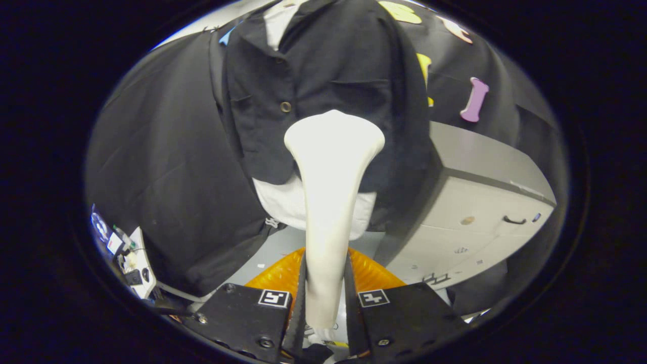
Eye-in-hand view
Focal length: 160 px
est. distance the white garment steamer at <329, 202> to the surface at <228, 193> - 1018 millimetres.
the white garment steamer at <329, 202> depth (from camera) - 125 millimetres.
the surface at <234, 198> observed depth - 959 millimetres.
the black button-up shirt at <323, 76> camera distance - 178 millimetres.
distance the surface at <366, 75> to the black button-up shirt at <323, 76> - 60 millimetres.
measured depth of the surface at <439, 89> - 412 millimetres.
